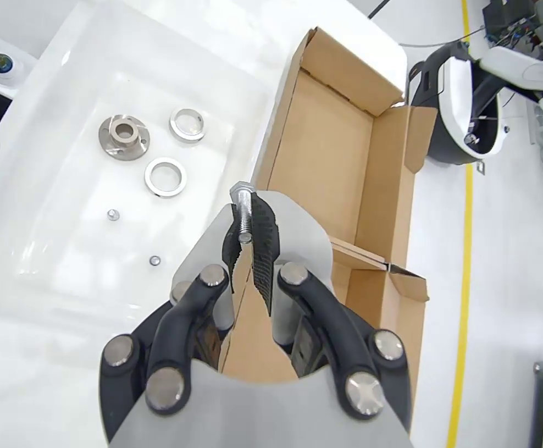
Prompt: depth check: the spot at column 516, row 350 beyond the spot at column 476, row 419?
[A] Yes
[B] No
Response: A

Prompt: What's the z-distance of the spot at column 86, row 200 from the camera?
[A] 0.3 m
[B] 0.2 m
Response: A

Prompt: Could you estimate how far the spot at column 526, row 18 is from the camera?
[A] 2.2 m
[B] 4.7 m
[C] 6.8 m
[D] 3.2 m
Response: A

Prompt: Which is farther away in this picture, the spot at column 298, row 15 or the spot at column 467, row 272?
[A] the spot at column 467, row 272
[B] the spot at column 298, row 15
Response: A

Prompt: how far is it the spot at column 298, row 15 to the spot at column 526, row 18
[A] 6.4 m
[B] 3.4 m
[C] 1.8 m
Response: B

